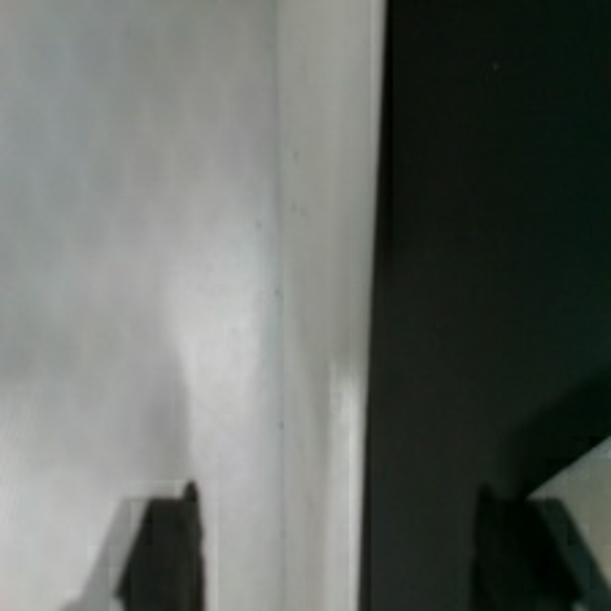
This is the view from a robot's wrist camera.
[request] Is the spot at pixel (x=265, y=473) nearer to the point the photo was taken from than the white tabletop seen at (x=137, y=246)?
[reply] No
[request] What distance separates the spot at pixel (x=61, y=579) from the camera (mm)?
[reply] 87 millimeters
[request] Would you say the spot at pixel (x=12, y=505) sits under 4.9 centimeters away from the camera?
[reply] No
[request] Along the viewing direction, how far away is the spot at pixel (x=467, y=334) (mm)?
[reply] 119 millimeters
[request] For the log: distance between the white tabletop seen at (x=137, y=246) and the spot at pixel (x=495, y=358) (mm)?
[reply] 99 millimeters
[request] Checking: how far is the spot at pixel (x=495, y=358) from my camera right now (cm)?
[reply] 12.6 centimeters
